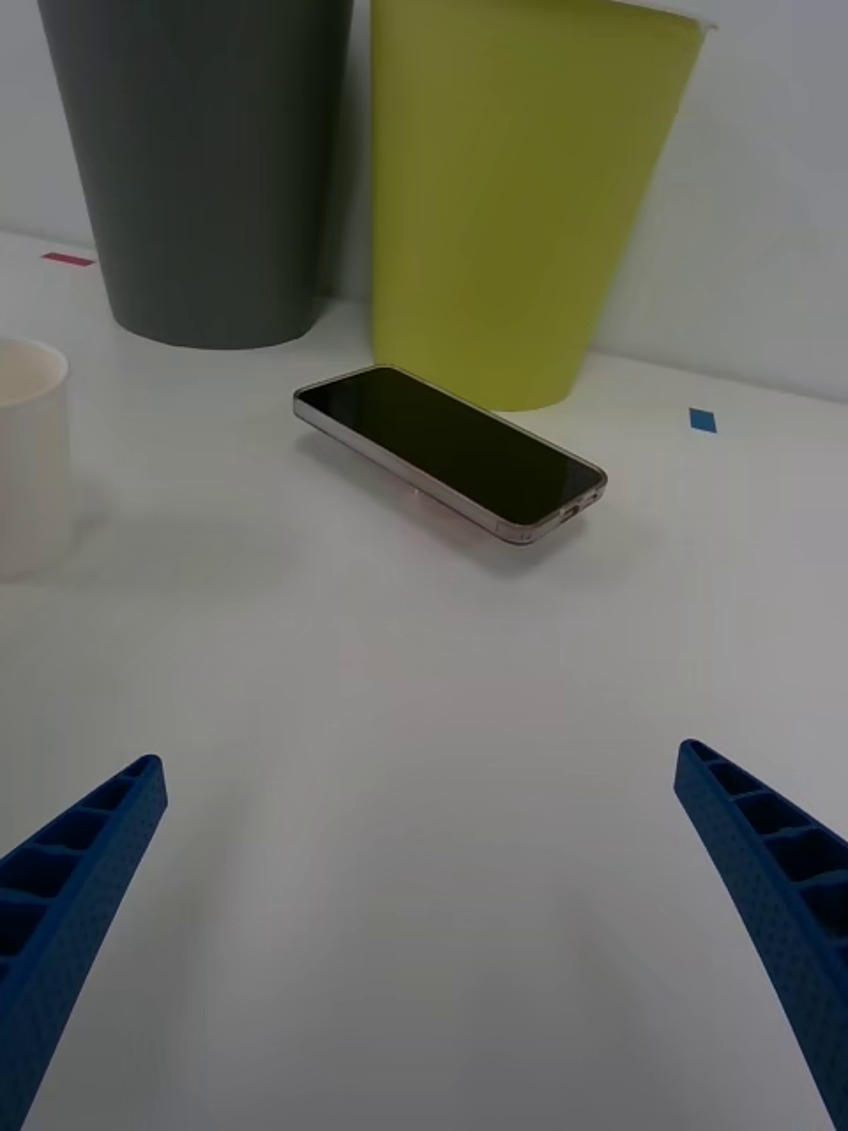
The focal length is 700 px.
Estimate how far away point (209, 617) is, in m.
0.290
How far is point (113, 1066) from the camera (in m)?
0.166
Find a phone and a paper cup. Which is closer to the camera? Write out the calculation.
Phone: at (513, 485), depth ≈ 33.1 cm
Paper cup: at (36, 516), depth ≈ 29.2 cm
Compare the depths: 29.2 < 33.1
Closer to the camera: paper cup
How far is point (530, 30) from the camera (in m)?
0.337
